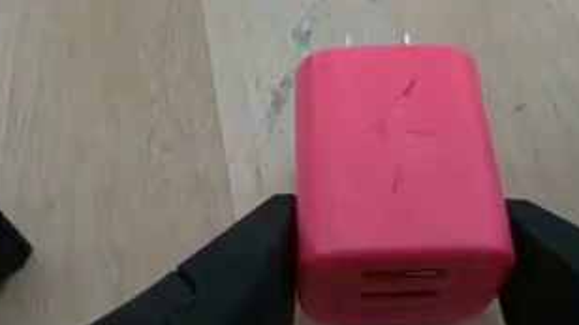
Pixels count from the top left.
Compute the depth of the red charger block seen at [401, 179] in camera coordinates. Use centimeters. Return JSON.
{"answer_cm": 9}
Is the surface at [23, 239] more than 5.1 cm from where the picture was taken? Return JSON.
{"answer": true}
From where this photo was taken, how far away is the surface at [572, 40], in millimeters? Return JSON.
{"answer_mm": 144}
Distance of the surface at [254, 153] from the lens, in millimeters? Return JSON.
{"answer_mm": 132}
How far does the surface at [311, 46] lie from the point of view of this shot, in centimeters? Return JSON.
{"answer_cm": 15}
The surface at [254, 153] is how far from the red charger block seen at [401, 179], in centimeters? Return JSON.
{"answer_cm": 5}
